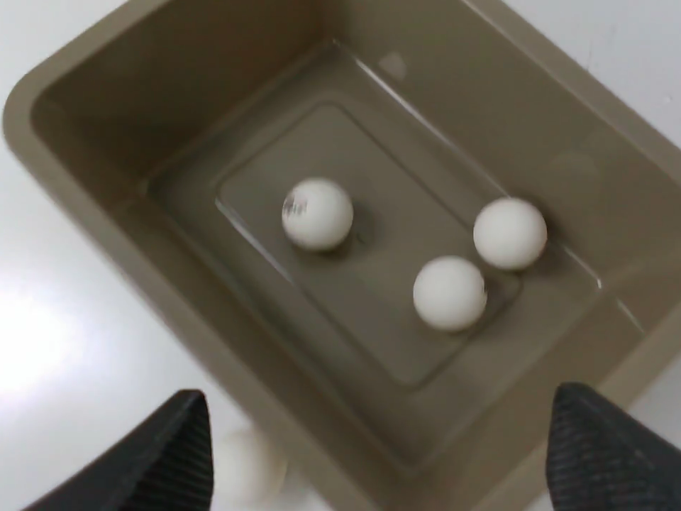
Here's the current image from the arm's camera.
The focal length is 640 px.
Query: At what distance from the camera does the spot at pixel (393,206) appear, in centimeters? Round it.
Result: Roughly 39 cm.
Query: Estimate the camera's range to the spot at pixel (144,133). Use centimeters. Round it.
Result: It's 38 cm away.
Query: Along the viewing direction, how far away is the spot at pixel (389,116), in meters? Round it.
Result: The camera is 0.41 m from the spot at pixel (389,116).
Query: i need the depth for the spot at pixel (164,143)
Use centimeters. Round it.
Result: The spot at pixel (164,143) sits about 40 cm away.
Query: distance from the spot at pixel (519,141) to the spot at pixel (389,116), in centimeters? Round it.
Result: I get 9 cm.
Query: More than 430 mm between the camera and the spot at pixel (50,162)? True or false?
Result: False
